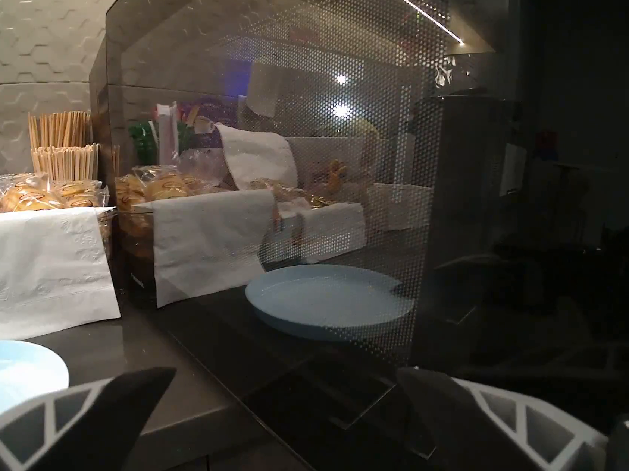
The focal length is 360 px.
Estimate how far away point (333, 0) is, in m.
0.123
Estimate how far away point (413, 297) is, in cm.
12.6
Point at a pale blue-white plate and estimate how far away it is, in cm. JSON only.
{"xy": [311, 302], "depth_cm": 16.6}
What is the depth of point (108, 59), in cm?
32.3
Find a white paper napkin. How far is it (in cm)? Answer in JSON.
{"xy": [26, 273], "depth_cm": 31.4}
